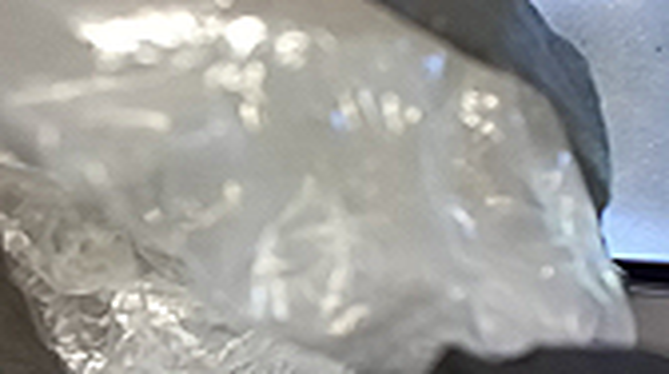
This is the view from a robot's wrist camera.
**Question:** Please tell me the depth of the spot at (121, 284) as seen from the camera.
**Answer:** 7.8 inches

**Question:** Determine whether the spot at (49, 308) is positioned farther from the camera than the spot at (13, 69). Yes or no?
**Answer:** Yes

**Question:** I need the actual distance from the spot at (17, 37) to the spot at (49, 308), not the on-screen one.
**Answer:** 5.4 inches

**Question:** Next, the distance between the spot at (13, 69) and the spot at (121, 284).
**Answer:** 4.6 inches

**Question:** What depth would a depth sensor at the camera report for the spot at (41, 53)?
**Answer:** 6.5 inches

**Question:** What depth does the camera see the spot at (17, 37) at?
**Answer:** 6.3 inches

